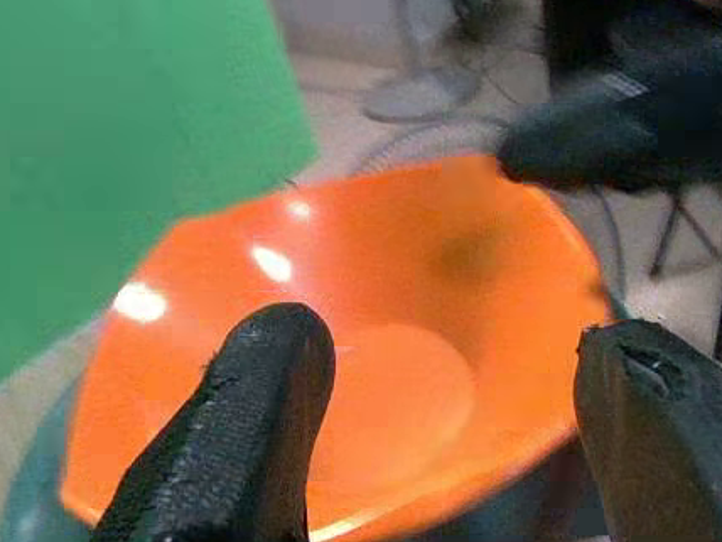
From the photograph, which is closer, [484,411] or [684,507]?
[684,507]

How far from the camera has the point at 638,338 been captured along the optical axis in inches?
3.30

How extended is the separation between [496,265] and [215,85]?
0.714 ft

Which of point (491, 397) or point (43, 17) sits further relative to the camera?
point (43, 17)

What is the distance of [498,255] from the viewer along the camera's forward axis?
0.28 meters

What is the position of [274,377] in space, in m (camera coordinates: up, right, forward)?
(-0.012, -0.009, 0.075)

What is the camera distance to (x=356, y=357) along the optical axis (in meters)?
0.31

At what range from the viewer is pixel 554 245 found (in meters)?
0.25

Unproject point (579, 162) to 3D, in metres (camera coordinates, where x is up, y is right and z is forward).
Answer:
(0.028, 0.058, 0.180)

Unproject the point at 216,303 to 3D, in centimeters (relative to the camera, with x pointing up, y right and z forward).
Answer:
(-1.5, -6.5, 31.6)

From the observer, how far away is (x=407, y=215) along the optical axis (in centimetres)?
30.8

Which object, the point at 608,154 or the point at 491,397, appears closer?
the point at 608,154

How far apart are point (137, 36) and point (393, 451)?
0.836 ft

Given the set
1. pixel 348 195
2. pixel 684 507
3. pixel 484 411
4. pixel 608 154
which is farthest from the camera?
pixel 348 195

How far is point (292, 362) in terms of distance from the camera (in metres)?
0.08

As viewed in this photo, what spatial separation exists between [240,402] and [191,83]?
35.8 cm

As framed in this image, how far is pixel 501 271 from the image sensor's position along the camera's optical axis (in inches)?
10.86

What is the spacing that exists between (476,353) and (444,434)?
0.123 ft

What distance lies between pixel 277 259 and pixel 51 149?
13.8 centimetres

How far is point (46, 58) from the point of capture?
13.64 inches

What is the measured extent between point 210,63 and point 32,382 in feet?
0.66

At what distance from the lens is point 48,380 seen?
37.2 cm

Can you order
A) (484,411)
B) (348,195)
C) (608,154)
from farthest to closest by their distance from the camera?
(348,195)
(484,411)
(608,154)
